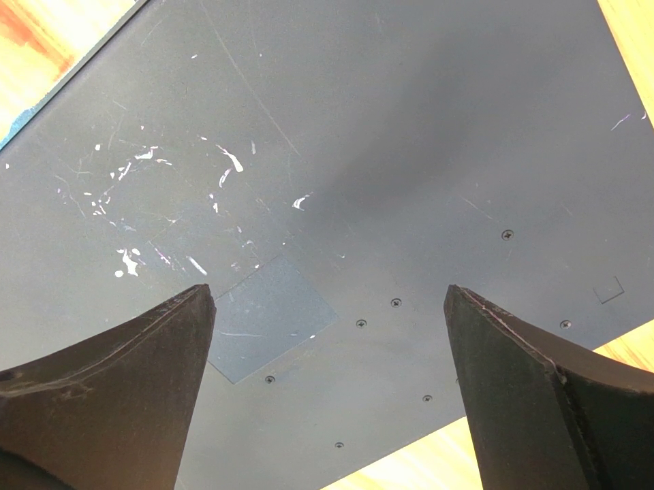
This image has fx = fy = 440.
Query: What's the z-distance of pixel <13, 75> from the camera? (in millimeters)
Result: 233 millimeters.
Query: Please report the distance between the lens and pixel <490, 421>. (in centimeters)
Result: 10.7 centimeters.
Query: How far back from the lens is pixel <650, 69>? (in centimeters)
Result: 22.9 centimeters.
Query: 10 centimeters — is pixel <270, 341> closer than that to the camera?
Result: No.
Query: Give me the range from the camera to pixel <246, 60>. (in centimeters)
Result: 19.0 centimeters.
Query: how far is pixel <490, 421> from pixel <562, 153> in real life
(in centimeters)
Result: 14.9 centimeters.
